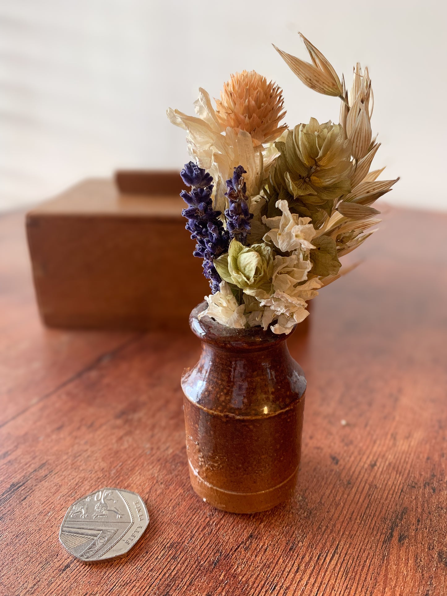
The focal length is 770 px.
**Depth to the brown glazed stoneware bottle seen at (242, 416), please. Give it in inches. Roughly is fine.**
9

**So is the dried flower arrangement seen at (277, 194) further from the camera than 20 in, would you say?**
no

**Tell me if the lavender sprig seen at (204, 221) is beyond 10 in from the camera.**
no

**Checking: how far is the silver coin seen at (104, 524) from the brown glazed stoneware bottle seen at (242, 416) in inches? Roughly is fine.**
2

